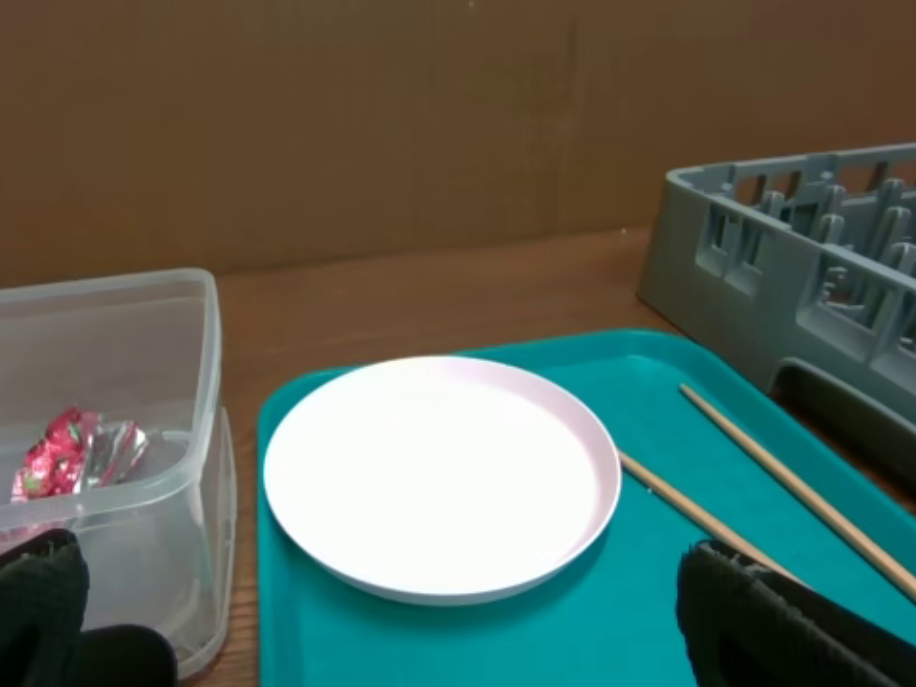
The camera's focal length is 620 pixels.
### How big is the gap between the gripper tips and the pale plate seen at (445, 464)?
The gap from the gripper tips to the pale plate seen at (445, 464) is around 25.5 centimeters.

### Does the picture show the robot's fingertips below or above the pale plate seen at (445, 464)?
The robot's fingertips appear below the pale plate seen at (445, 464) in the picture.

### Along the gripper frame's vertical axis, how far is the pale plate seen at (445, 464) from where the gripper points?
The up/down move of the end effector in its own frame that lines it up with the pale plate seen at (445, 464) is 14.0 centimeters down.

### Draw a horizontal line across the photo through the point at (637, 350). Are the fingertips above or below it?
The fingertips appear below the point at (637, 350) in the photo.

